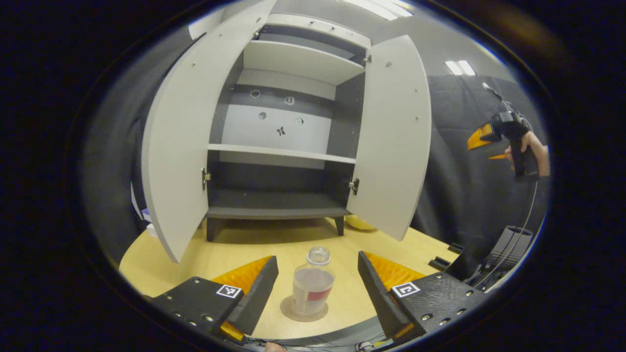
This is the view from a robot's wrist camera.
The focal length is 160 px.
Next: depth of the point at 354,76 minus depth of the point at 250,279. I need it in millimeters. Format: JSON

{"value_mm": 457}

please estimate depth for the point at 217,111
I need it in millimeters. Format: JSON

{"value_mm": 359}

Estimate the distance that separates the point at 425,120 and the point at 282,199. I need it in millimeters. Format: JSON

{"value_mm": 536}

Between the point at 354,76 and the point at 259,154, how far is it? I need it in millimeters. Format: JSON

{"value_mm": 587}

For my depth test, please say which of the point at 259,154 and the point at 425,120 is the farther object. Format: JSON

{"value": "point at 259,154"}

I need the actual distance from the point at 312,113 to the point at 250,279, not the on-screen one. I need it in millimeters. Format: JSON

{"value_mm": 739}

